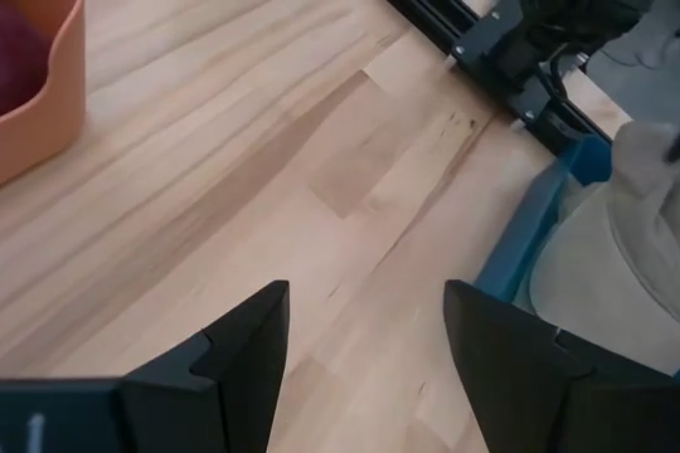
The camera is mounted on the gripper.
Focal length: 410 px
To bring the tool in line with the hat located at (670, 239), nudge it right.
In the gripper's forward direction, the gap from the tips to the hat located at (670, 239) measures 210 mm.
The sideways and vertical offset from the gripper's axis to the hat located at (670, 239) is 264 mm to the right and 63 mm down.
